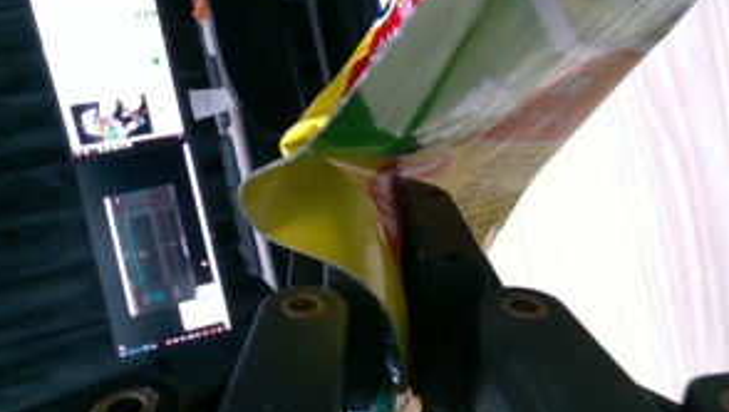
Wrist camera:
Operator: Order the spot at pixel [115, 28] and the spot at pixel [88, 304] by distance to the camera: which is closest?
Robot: The spot at pixel [115, 28].
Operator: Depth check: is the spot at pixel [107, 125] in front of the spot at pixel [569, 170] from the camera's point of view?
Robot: No.
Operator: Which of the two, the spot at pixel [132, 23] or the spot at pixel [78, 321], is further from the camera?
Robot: The spot at pixel [78, 321].
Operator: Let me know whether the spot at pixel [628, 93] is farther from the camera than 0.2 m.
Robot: Yes.
